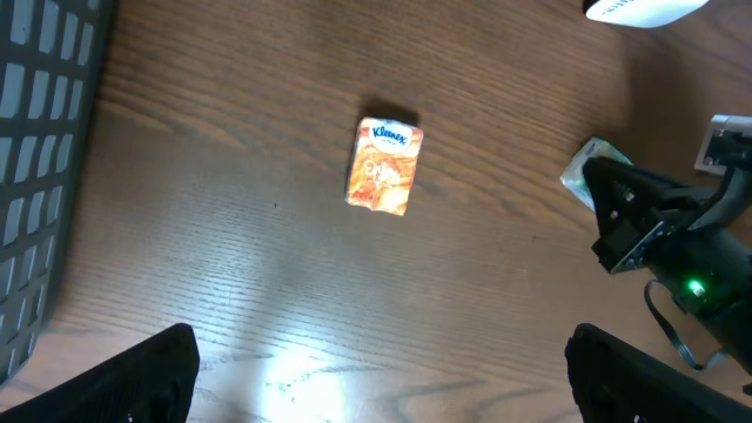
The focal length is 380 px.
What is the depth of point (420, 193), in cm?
35.7
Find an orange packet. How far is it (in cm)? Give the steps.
Pixel: (390, 140)
Endpoints: (373, 210), (393, 120)
Apparent size = √((393 − 373)² + (210 − 120)²) = 92 px
Actual size ≈ 7.5 cm
Depth = focal length × actual size ÷ apparent size = 380 × 7.5 ÷ 92 = 31.0 cm
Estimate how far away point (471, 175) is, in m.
0.363
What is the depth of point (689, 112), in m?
0.398
